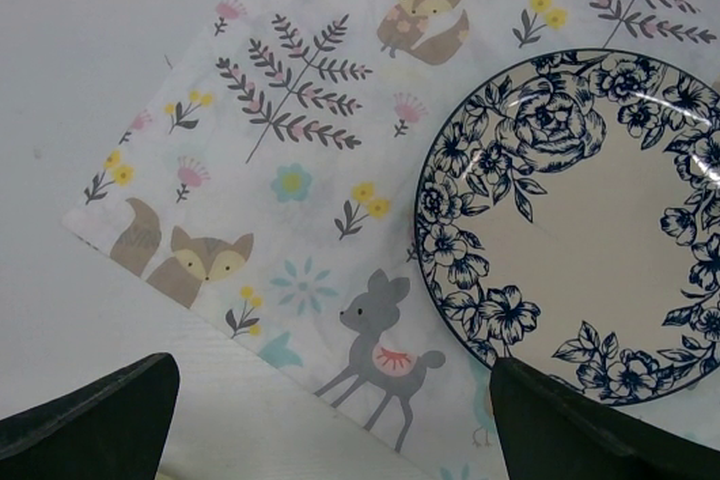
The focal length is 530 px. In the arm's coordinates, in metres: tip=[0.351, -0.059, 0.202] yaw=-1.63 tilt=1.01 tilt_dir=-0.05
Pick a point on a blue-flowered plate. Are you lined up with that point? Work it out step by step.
Blue-flowered plate: pixel (592, 246)
Going straight down, the gripper lands at: (350, 372)
Error right in the image ≈ 0.150 m
Error up in the image ≈ 0.077 m
Image right, in the arm's axes = (cos(yaw), sin(yaw)) = (cos(-1.63), sin(-1.63)) = (-0.059, -0.998)
Image up, in the arm's axes = (-sin(yaw), cos(yaw)) = (0.998, -0.059)
Move = error right * image right + error up * image up = 0.150 * (-0.059, -0.998) + 0.077 * (0.998, -0.059) = (0.068, -0.154) m
Goal = tip + move = (0.351, -0.059) + (0.068, -0.154) = (0.419, -0.213) m
Length of the move = sqrt(0.068^2 + (-0.154)^2) = 0.168 m
Lined up (within 0.02 m)? 0.168 >= 0.02, so no
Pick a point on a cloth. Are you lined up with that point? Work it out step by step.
Cloth: pixel (254, 195)
Going straight down, the gripper lands at: (350, 372)
Error right in the image ≈ -0.062 m
Error up in the image ≈ 0.114 m
Image right, in the arm's axes = (cos(yaw), sin(yaw)) = (cos(-1.63), sin(-1.63)) = (-0.059, -0.998)
Image up, in the arm's axes = (-sin(yaw), cos(yaw)) = (0.998, -0.059)
Move = error right * image right + error up * image up = -0.062 * (-0.059, -0.998) + 0.114 * (0.998, -0.059) = (0.117, 0.055) m
Goal = tip + move = (0.351, -0.059) + (0.117, 0.055) = (0.468, -0.004) m
Length of the move = sqrt(0.117^2 + 0.055^2) = 0.129 m
Lined up (within 0.02 m)? 0.129 >= 0.02, so no
